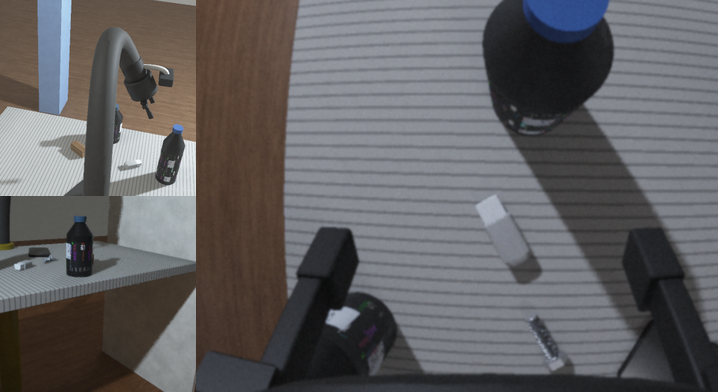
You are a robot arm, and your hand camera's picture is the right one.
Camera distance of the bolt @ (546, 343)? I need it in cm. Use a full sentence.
The bolt @ (546, 343) appears at a camera distance of 32.0 centimetres.
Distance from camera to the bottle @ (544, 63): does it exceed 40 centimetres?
No.
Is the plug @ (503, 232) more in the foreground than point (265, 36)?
Yes.
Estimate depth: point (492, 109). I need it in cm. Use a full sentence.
Point (492, 109) has a depth from the camera of 32.7 centimetres.
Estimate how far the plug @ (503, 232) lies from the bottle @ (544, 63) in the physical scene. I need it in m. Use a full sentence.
The vector from the bottle @ (544, 63) to the plug @ (503, 232) has a length of 0.177 metres.
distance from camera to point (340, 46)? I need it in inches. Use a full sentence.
The camera sees point (340, 46) at a depth of 13.4 inches.
